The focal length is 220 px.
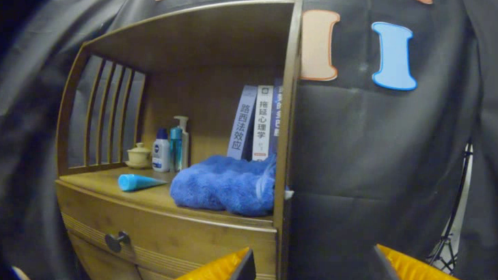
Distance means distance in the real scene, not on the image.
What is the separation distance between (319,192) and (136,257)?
0.533m

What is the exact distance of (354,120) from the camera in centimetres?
62.6

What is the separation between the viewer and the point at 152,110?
0.766 m

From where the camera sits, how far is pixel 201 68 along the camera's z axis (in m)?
0.712

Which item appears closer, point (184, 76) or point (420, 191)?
point (420, 191)

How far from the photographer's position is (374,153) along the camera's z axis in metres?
0.597

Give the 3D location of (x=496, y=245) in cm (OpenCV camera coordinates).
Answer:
(89.1, 43.5, 33.7)

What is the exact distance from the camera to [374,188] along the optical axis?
58.8cm

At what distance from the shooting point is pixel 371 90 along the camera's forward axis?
2.036ft

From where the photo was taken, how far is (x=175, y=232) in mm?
299

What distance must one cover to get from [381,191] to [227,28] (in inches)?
26.31

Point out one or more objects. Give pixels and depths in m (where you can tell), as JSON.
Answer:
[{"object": "countertop", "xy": [98, 180]}, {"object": "light-blue tube", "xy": [140, 181], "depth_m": 0.408}, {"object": "fluffy blue cloth", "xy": [224, 185], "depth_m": 0.297}, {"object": "brown wooden cabinet", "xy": [172, 232], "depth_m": 0.300}, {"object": "dark round knob", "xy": [114, 241]}]

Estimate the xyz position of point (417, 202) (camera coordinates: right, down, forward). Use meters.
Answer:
(0.557, 0.233, 0.570)

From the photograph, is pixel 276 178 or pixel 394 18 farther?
pixel 394 18

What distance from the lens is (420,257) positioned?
59.4 centimetres

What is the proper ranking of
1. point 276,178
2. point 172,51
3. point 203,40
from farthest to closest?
point 172,51, point 203,40, point 276,178

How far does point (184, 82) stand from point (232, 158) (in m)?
0.438

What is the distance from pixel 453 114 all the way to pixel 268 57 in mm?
674
